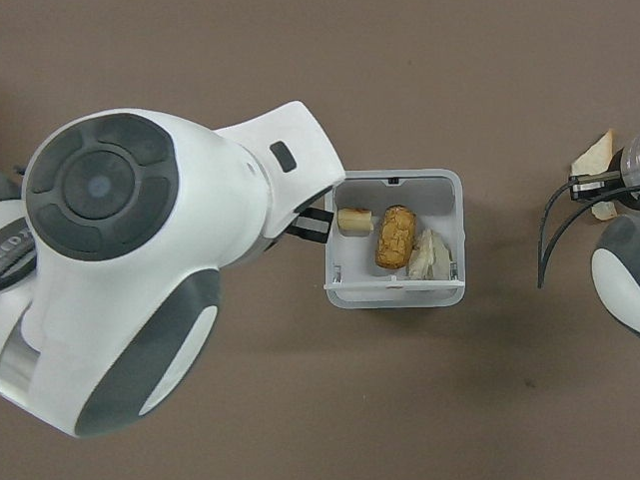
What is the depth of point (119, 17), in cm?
88.3
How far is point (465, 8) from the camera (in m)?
0.886
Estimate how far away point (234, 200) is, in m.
0.359
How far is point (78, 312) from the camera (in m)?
0.321
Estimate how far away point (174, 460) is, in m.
0.820
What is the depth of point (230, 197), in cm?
35.3
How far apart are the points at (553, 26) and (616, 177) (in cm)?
27.2
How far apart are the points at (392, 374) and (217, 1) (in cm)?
52.7
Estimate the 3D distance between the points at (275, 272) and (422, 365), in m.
0.215
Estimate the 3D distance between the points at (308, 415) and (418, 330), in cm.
17.0
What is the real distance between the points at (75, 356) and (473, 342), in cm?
57.5
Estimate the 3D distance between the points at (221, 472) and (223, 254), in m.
0.538
